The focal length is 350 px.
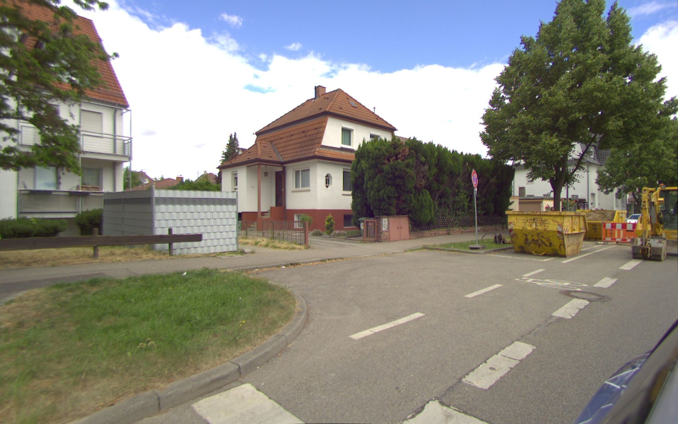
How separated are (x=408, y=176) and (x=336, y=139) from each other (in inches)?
298

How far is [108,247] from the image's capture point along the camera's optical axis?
9.62m

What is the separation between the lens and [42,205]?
50.3ft

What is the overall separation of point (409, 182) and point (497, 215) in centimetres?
1099

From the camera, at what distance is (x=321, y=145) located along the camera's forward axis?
20.7 metres

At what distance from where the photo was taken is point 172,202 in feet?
32.2

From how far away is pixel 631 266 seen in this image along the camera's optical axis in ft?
31.6

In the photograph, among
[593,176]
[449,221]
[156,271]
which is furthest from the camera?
[593,176]

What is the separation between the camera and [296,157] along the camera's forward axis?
21011 mm

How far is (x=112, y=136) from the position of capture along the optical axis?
1723 centimetres

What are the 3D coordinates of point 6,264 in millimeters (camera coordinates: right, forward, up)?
(-6634, 7085, -1106)

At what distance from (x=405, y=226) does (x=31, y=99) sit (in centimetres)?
1377

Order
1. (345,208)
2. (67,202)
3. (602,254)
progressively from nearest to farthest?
(602,254) < (67,202) < (345,208)

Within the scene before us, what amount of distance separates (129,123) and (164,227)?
35.7 ft

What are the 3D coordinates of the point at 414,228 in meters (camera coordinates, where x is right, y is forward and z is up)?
(3.86, 16.98, -0.95)

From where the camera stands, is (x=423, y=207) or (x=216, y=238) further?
(x=423, y=207)

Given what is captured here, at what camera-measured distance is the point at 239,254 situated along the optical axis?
33.5 ft

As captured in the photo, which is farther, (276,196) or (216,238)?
(276,196)

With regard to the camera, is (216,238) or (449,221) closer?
(216,238)

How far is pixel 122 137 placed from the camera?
18.7 metres

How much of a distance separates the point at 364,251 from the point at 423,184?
6.09 m

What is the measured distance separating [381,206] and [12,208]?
1557 centimetres

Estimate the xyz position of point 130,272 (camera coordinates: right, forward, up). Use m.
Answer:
(-4.07, 7.01, -1.24)
